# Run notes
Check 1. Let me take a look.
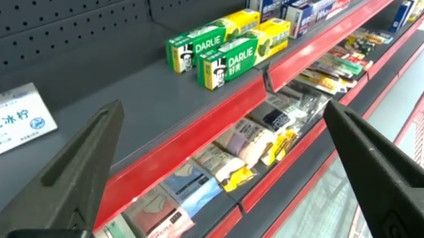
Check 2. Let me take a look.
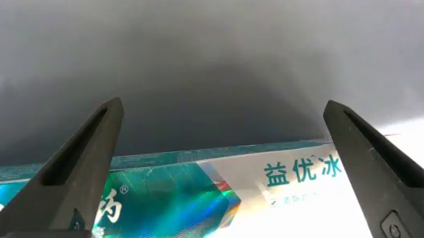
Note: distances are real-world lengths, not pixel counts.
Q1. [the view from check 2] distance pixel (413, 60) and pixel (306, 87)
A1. around 8.8 cm

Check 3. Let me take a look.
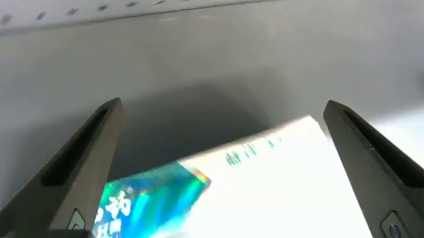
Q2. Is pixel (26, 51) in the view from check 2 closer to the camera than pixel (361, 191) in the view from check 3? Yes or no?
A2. no

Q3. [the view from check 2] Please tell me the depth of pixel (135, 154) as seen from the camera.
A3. around 15.7 cm

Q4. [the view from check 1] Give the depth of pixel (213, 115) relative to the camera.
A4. around 36.5 cm

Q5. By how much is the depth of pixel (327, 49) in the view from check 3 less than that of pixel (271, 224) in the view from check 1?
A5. 82.3 cm

